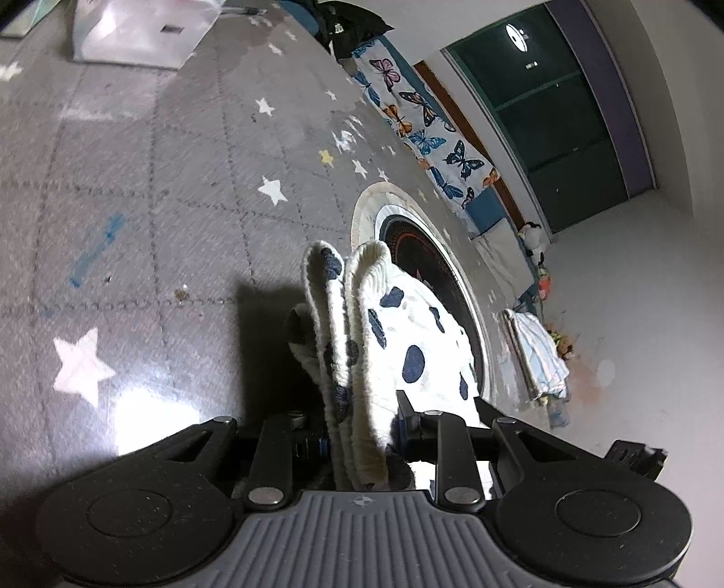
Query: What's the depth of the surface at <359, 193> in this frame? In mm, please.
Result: 317 mm
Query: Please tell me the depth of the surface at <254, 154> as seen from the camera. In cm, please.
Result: 20 cm
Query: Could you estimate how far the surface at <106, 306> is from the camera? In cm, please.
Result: 10 cm
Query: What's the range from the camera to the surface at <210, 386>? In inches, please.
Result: 5 in
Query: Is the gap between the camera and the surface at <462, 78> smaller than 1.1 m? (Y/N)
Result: N
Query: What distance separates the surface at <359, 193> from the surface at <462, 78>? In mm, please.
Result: 2515 mm
